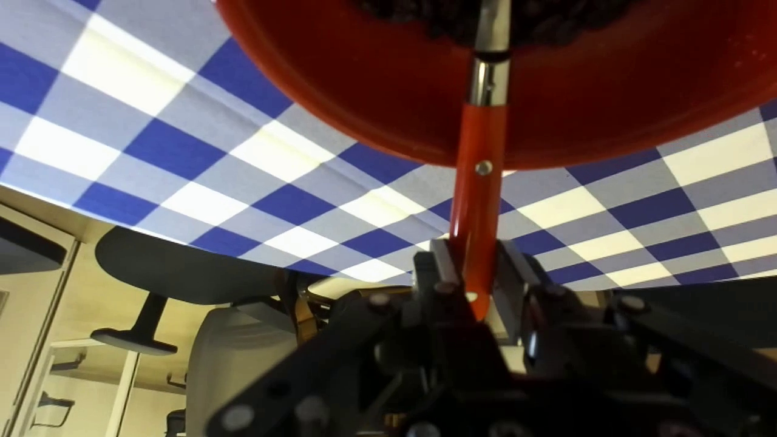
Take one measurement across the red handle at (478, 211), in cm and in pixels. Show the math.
Real span ≈ 1.6 cm
Edges: (452, 209), (498, 213)
Span in the image = √((498 - 452)² + (213 - 209)²) = 46 px
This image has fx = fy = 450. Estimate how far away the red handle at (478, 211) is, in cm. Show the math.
Distance = focal length · real span / span in the image = 450 · 1.6 / 46 = 15.7 cm
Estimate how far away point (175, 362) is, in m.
2.650
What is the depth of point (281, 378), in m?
0.091
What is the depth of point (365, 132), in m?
0.143
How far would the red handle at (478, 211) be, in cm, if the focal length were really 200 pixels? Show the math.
Distance = focal length · real span / span in the image = 200 · 1.6 / 46 = 7.0 cm
